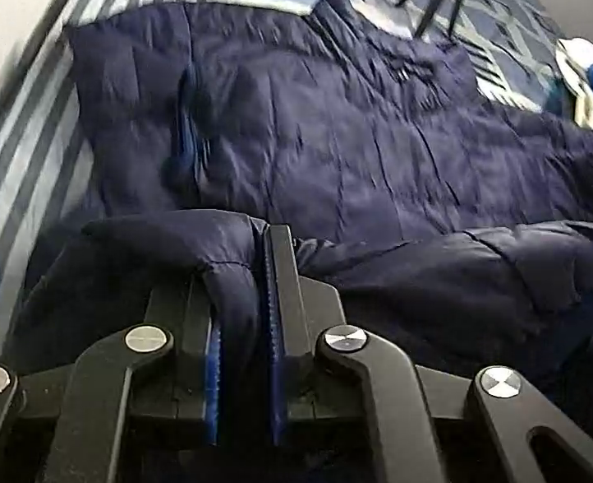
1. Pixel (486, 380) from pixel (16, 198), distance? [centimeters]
29.8 centimeters
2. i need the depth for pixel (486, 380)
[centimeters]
7.6 centimeters
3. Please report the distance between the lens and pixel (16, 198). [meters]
0.286 meters
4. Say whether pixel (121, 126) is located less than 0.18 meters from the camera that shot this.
No
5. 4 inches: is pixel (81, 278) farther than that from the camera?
Yes
